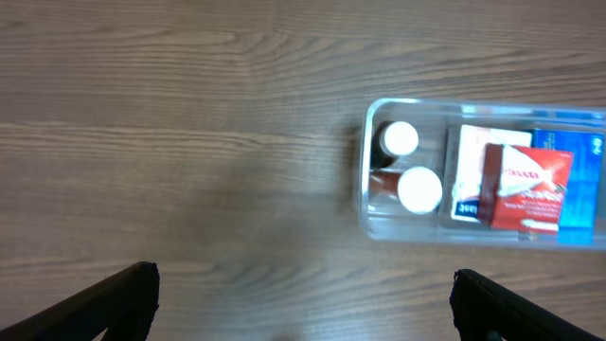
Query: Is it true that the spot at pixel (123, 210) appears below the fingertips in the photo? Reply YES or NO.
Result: NO.
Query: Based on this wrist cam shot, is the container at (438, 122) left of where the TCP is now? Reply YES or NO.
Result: NO
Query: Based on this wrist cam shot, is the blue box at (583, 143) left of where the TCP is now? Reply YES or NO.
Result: NO
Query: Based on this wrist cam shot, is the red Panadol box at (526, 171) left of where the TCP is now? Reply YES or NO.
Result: NO
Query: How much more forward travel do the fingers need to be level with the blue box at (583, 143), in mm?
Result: Something like 258 millimeters.
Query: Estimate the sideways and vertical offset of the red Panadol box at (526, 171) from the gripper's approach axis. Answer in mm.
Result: The alignment correction needed for the red Panadol box at (526, 171) in the end effector's frame is 226 millimeters to the right and 64 millimeters down.
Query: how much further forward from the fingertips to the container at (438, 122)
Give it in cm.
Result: 29.8 centimeters in the pointing direction.
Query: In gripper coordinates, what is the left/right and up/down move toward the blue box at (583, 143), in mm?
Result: The sideways and vertical offset from the gripper's axis to the blue box at (583, 143) is 321 millimeters to the right and 53 millimeters down.
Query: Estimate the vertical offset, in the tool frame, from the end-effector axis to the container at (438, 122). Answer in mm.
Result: The gripper's vertical error to the container at (438, 122), expressed in its own frame, is 41 millimeters down.
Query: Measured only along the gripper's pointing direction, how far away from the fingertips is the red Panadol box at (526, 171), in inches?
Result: The red Panadol box at (526, 171) is 8.2 inches ahead.
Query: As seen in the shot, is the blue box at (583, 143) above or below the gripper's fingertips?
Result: The blue box at (583, 143) appears above the gripper's fingertips in the shot.
